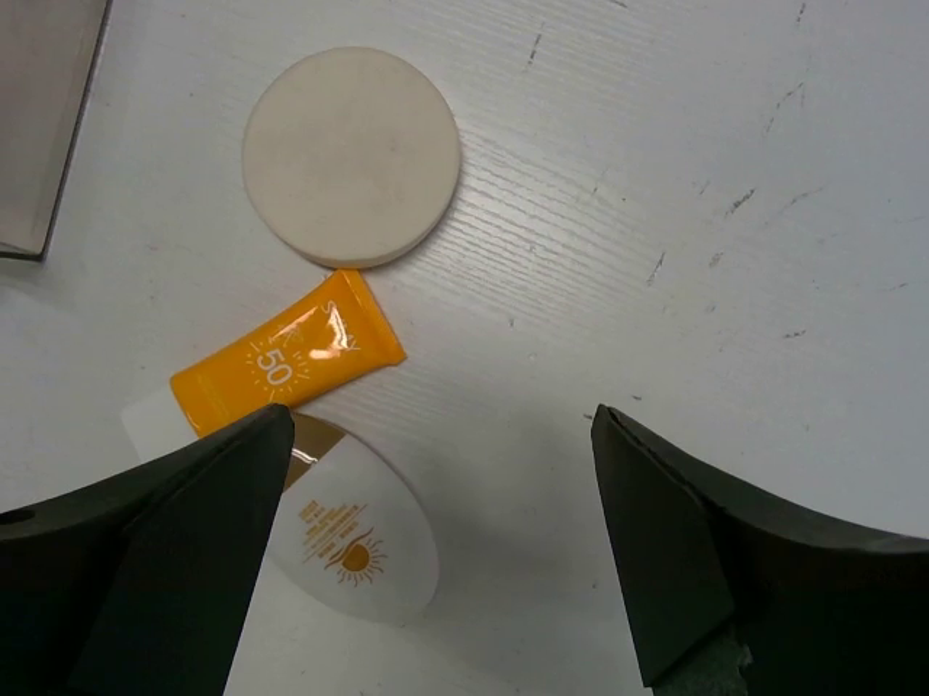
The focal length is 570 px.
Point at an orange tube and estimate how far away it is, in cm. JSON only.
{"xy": [334, 337], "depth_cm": 23.1}
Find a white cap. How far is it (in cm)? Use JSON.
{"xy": [156, 424], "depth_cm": 23.1}
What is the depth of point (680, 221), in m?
0.236
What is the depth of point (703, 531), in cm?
8.3
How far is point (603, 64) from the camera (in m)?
0.233
